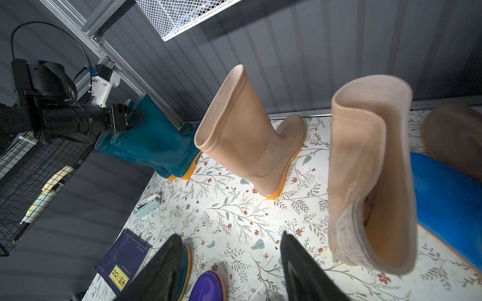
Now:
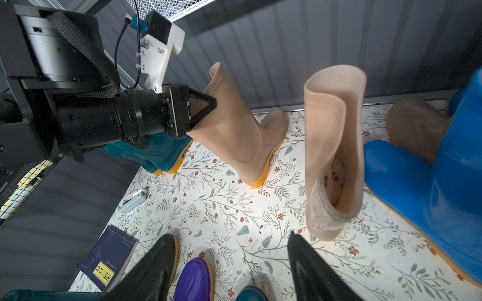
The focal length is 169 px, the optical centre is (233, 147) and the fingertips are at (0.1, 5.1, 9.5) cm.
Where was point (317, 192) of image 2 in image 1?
[350, 218]
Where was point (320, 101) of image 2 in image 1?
[352, 117]
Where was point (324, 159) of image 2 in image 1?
[357, 185]
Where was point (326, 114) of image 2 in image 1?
[359, 132]
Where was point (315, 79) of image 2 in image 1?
[346, 91]
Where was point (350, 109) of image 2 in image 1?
[391, 128]
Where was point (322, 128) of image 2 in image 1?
[353, 146]
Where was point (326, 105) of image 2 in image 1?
[360, 122]
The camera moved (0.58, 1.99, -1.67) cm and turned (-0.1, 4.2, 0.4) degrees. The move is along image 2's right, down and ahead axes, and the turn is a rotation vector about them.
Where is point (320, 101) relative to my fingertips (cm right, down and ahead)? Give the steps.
In image 1: (352, 117)
Lens distortion: small
Corrected for the turn = (352, 117) rotated by (0.1, -4.2, -0.4) degrees = (334, 117)
Disparity in y = 117 - 101 = 16 px
Pixels from centre = 117 - 147 = -30 px
Depth = (focal length * move down - pixels from centre * move ahead) / disparity = (169 * 1.99 - (-30) * (-1.67)) / 16 = (336.31 - 50.1) / 16 = 286.21 / 16 = 17.9 cm
Right of the camera: about 9.3 cm
Down from the camera: about -4.6 cm
From the fingertips = (right, down, depth) - fingertips = (9.3, -4.6, 17.9) - (0.1, 5.1, 9.5) = (9.2, -9.7, 8.4) cm
Would closing now pinch that exact spot? no
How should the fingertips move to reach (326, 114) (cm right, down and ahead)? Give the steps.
In image 1: (359, 132)
Lens distortion: small, but non-square pixels can throw off triangulation
Depth by eye: about 19.1 cm
Right of the camera: about 10.6 cm
Down from the camera: about -3.5 cm
From the fingertips = (right, down, depth) - fingertips = (10.6, -3.5, 19.1) - (0.1, 5.1, 9.5) = (10.5, -8.6, 9.6) cm
Would closing now pinch that exact spot? no
